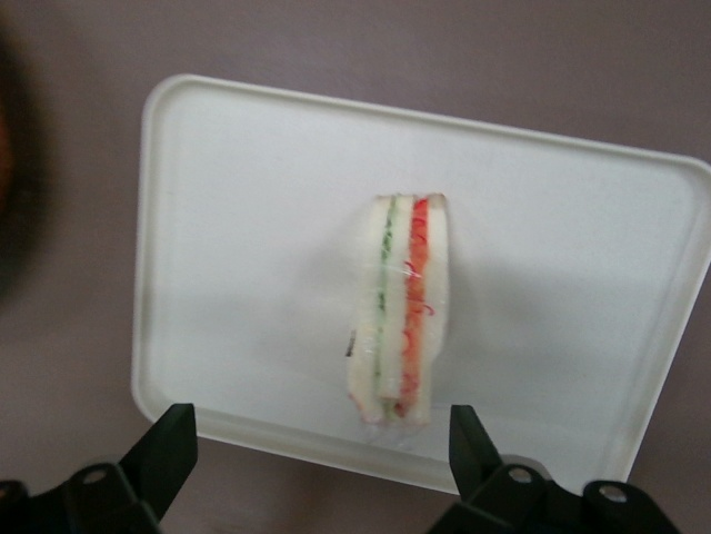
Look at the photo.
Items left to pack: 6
**Question:** Jaw opening for the sandwich located at (402, 313) in cm? A rough figure will do. Format: JSON
**Answer:** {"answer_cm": 5}

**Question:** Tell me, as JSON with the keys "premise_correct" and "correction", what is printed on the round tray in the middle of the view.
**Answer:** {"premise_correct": false, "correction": "The tray is rectangular with rounded corners, not round, and no print is visible on it."}

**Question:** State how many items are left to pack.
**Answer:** 6 items

**Question:** What's the overall length of the sandwich located at (402, 313) in cm? A rough figure will do. Format: JSON
**Answer:** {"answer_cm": 14}

**Question:** Which is more close to camera, the sandwich located at (402, 313) or the tray located at (246, 223)? Format: JSON
**Answer:** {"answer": "sandwich"}

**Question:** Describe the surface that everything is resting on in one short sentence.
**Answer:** It is a plain, brownish-grey surface.

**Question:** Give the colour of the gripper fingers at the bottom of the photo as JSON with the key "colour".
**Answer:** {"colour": "black"}

**Question:** How much is the distance from the sandwich located at (402, 313) to the tray located at (246, 223) in cm? A rough figure will do. Format: JSON
**Answer:** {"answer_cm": 14}

